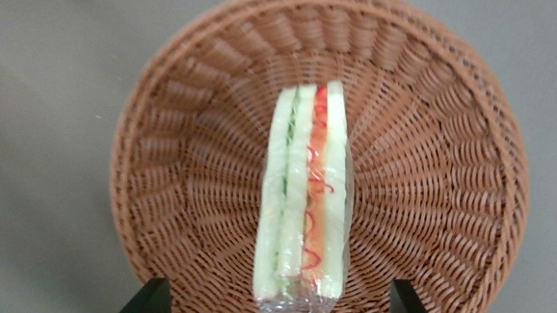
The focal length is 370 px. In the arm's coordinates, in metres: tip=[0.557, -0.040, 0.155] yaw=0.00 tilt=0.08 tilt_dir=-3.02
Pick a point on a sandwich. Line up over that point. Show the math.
Sandwich: at (302, 195)
Where the gripper would land: (292, 254)
Gap right in the image: about 0.003 m
Gap up in the image: about 0.025 m
Image right, in the arm's axes = (cos(yaw), sin(yaw)) = (cos(0.00), sin(0.00)) = (1.000, 0.000)
Image up, in the arm's axes = (-sin(yaw), cos(yaw)) = (0.000, 1.000)
Move = gap right * image right + gap up * image up = 0.003 * (1.000, 0.000) + 0.025 * (0.000, 1.000) = (0.003, 0.025) m
Goal = tip + move = (0.557, -0.040) + (0.003, 0.025) = (0.560, -0.015) m
Distance to move = sqrt(0.003^2 + 0.025^2) = 0.025 m
Lined up before the move (within 0.02 m)? 0.025 >= 0.02, so no
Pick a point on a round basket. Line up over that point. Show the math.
Round basket: at (452, 170)
Where the gripper would land: (292, 254)
Gap right in the image: about 0.112 m
Gap up in the image: about 0.023 m
Image right, in the arm's axes = (cos(yaw), sin(yaw)) = (cos(0.00), sin(0.00)) = (1.000, 0.000)
Image up, in the arm's axes = (-sin(yaw), cos(yaw)) = (0.000, 1.000)
Move = gap right * image right + gap up * image up = 0.112 * (1.000, 0.000) + 0.023 * (0.000, 1.000) = (0.112, 0.023) m
Goal = tip + move = (0.557, -0.040) + (0.112, 0.023) = (0.669, -0.017) m
Distance to move = sqrt(0.112^2 + 0.023^2) = 0.114 m
Lined up before the move (within 0.02 m)? 0.114 >= 0.02, so no
